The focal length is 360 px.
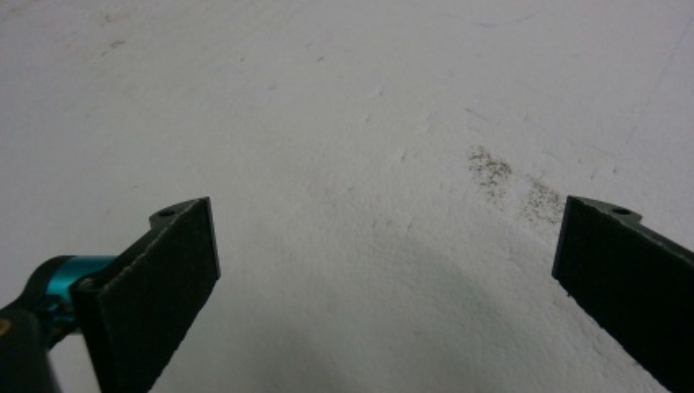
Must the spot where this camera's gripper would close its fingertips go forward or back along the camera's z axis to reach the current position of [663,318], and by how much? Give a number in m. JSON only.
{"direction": "back", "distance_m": 0.047}

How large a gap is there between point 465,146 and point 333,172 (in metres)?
0.060

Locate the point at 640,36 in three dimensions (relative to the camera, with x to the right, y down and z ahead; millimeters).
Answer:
(161, -87, 193)

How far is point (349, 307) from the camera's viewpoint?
0.123 meters

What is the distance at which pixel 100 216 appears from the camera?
14.8cm

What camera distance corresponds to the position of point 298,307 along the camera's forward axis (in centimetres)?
12.4

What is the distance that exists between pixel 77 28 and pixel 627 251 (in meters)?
0.298

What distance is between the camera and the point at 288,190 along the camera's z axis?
5.89 inches

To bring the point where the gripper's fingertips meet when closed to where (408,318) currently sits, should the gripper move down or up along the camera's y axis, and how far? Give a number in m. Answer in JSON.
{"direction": "down", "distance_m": 0.035}

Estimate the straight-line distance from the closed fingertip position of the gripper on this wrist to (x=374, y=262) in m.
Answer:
0.026

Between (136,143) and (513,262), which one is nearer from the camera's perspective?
(513,262)

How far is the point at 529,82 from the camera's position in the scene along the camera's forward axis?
0.583 ft

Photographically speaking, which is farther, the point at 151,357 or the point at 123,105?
the point at 123,105

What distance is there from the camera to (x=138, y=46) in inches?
8.24

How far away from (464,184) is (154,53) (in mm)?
187

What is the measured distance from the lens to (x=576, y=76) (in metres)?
0.179

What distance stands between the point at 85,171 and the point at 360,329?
0.142 meters

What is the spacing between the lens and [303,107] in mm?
175

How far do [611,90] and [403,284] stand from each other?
5.70 inches

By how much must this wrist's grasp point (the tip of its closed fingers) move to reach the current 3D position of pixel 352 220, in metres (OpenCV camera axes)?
(-0.006, 0.003, 0.028)

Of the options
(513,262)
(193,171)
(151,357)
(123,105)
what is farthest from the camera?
(123,105)

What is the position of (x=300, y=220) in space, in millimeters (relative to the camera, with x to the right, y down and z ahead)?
(-18, 10, 142)

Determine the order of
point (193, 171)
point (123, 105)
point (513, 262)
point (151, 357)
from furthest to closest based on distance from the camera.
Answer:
point (123, 105) > point (193, 171) > point (513, 262) > point (151, 357)

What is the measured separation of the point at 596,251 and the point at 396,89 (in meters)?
0.123

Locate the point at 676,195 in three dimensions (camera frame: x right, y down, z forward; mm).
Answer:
(131, 0, 141)

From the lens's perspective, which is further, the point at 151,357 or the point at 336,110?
the point at 336,110

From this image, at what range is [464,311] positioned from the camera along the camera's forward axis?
120 millimetres
